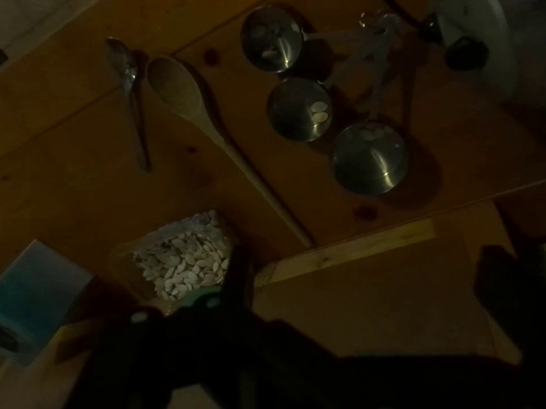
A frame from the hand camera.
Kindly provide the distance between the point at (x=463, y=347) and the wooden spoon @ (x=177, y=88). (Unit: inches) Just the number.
15.6
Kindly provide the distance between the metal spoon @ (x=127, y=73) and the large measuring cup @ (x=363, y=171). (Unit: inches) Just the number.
11.3
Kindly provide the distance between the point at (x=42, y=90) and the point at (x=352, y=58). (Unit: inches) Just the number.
14.7
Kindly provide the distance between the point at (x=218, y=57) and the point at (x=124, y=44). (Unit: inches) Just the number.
4.0
